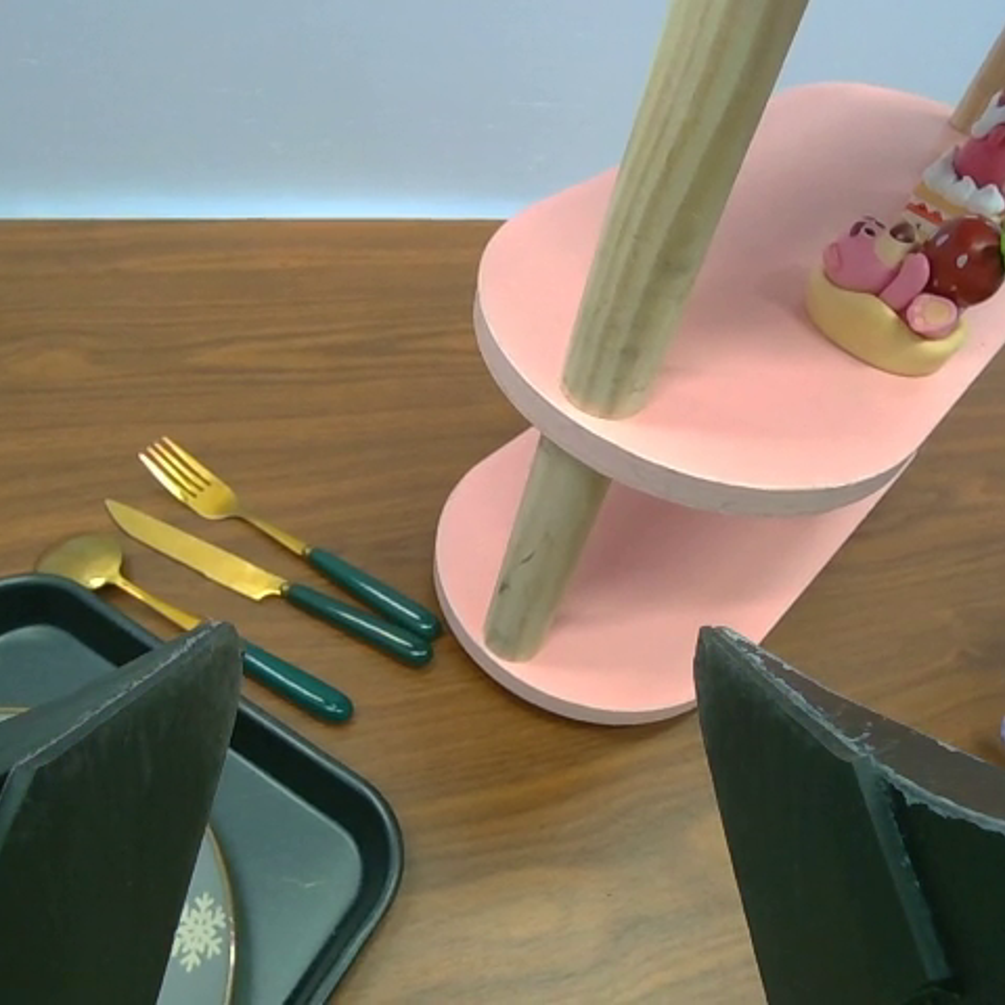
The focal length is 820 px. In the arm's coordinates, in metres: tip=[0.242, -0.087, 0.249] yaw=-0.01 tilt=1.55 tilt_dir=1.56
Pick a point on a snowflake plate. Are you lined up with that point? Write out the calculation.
Snowflake plate: at (212, 941)
Spot straight below the gripper: (402, 949)
Error right in the image ≈ -0.071 m
Error up in the image ≈ -0.004 m
Image right, in the arm's axes = (cos(yaw), sin(yaw)) = (cos(-0.01), sin(-0.01)) = (1.000, -0.010)
Image up, in the arm's axes = (-sin(yaw), cos(yaw)) = (0.010, 1.000)
Move = error right * image right + error up * image up = -0.071 * (1.000, -0.010) + (-0.004) * (0.010, 1.000) = (-0.071, -0.003) m
New position = tip + move = (0.242, -0.087) + (-0.071, -0.003) = (0.171, -0.090) m
Length of the move = sqrt((-0.071)^2 + (-0.003)^2) = 0.071 m
Lined up (within 0.02 m)? 0.071 >= 0.02, so no
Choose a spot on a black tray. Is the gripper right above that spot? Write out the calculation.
Black tray: at (310, 836)
Spot straight below the gripper: (402, 949)
Error right in the image ≈ -0.042 m
Error up in the image ≈ 0.043 m
Image right, in the arm's axes = (cos(yaw), sin(yaw)) = (cos(-0.01), sin(-0.01)) = (1.000, -0.010)
Image up, in the arm's axes = (-sin(yaw), cos(yaw)) = (0.010, 1.000)
Move = error right * image right + error up * image up = -0.042 * (1.000, -0.010) + 0.043 * (0.010, 1.000) = (-0.042, 0.043) m
New position = tip + move = (0.242, -0.087) + (-0.042, 0.043) = (0.200, -0.044) m
Length of the move = sqrt((-0.042)^2 + 0.043^2) = 0.060 m
Lined up (within 0.02 m)? 0.060 >= 0.02, so no
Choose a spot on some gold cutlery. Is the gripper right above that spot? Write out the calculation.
Gold cutlery: at (174, 470)
Spot straight below the gripper: (402, 949)
Error right in the image ≈ -0.145 m
Error up in the image ≈ 0.236 m
Image right, in the arm's axes = (cos(yaw), sin(yaw)) = (cos(-0.01), sin(-0.01)) = (1.000, -0.010)
Image up, in the arm's axes = (-sin(yaw), cos(yaw)) = (0.010, 1.000)
Move = error right * image right + error up * image up = -0.145 * (1.000, -0.010) + 0.236 * (0.010, 1.000) = (-0.143, 0.237) m
New position = tip + move = (0.242, -0.087) + (-0.143, 0.237) = (0.099, 0.150) m
Length of the move = sqrt((-0.143)^2 + 0.237^2) = 0.277 m
Lined up (within 0.02 m)? 0.277 >= 0.02, so no
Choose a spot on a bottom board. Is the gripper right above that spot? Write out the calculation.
Bottom board: at (668, 570)
Spot straight below the gripper: (402, 949)
Error right in the image ≈ 0.127 m
Error up in the image ≈ 0.180 m
Image right, in the arm's axes = (cos(yaw), sin(yaw)) = (cos(-0.01), sin(-0.01)) = (1.000, -0.010)
Image up, in the arm's axes = (-sin(yaw), cos(yaw)) = (0.010, 1.000)
Move = error right * image right + error up * image up = 0.127 * (1.000, -0.010) + 0.180 * (0.010, 1.000) = (0.129, 0.179) m
New position = tip + move = (0.242, -0.087) + (0.129, 0.179) = (0.371, 0.092) m
Length of the move = sqrt(0.129^2 + 0.179^2) = 0.221 m
Lined up (within 0.02 m)? 0.221 >= 0.02, so no
